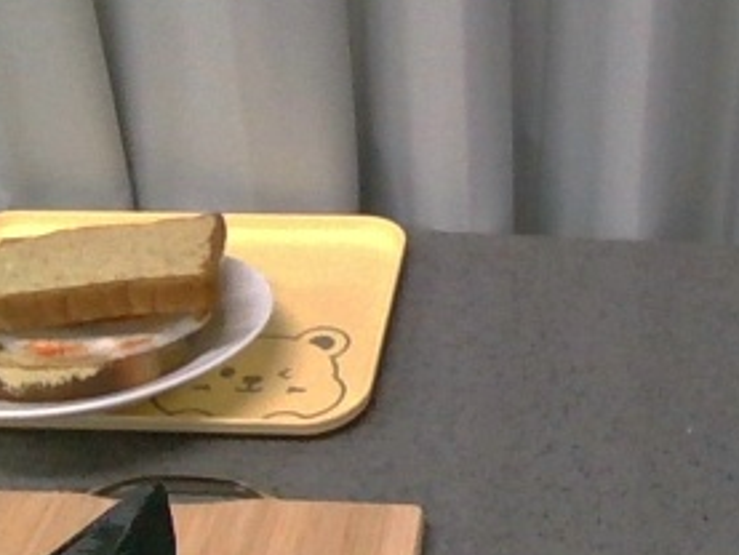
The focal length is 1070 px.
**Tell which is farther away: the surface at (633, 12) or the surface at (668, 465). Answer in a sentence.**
Of the surface at (633, 12) and the surface at (668, 465), the one farther from the camera is the surface at (633, 12).

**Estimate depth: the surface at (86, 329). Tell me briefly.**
The surface at (86, 329) is at a depth of 56.8 cm.

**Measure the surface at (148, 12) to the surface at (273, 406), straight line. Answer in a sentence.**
Going straight from the surface at (148, 12) to the surface at (273, 406) covers 29.5 cm.

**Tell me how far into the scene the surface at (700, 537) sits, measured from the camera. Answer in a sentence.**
The surface at (700, 537) has a depth from the camera of 47.7 cm.

